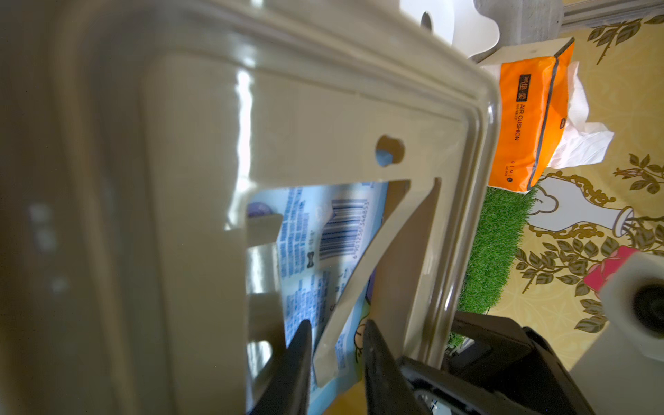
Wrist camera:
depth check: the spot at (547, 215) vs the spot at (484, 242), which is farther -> spot at (547, 215)
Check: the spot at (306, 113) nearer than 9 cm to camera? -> yes
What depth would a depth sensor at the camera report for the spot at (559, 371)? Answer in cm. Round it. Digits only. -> 14
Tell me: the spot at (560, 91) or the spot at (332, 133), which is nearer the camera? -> spot at (332, 133)
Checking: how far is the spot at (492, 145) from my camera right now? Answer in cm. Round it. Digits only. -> 11
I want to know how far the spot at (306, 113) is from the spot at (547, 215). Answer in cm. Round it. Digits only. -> 79
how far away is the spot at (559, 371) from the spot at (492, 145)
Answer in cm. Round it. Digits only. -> 14
